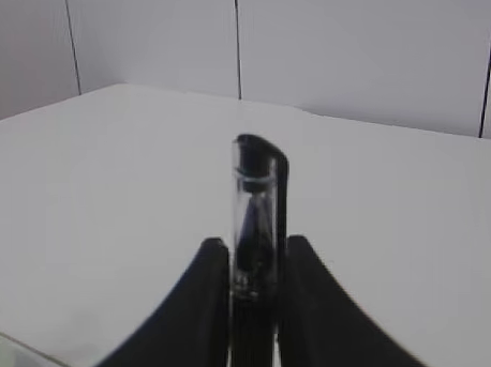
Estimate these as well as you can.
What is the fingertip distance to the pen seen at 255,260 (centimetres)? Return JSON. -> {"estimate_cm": 1.3}
